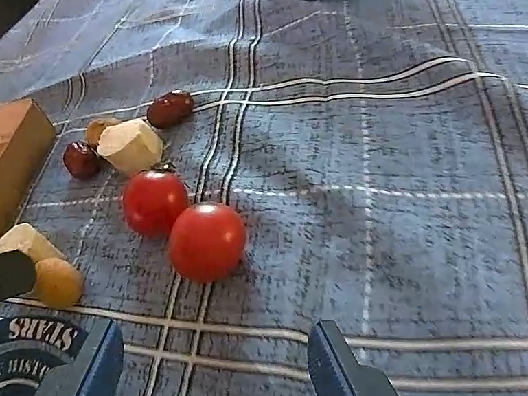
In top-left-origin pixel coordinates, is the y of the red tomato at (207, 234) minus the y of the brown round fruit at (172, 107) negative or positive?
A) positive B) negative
A
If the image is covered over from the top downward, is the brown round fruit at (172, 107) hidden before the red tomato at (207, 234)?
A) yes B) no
A
